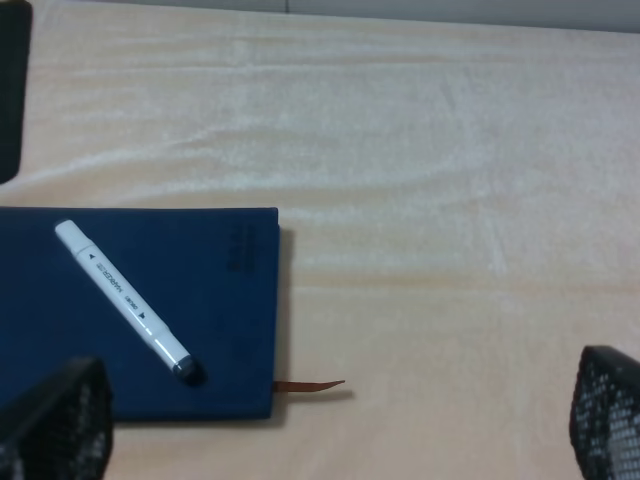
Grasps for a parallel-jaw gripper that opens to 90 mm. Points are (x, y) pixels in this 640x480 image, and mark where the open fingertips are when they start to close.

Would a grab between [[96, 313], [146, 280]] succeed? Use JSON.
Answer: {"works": true}

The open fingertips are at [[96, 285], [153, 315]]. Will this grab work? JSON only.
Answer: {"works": false, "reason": "too_narrow"}

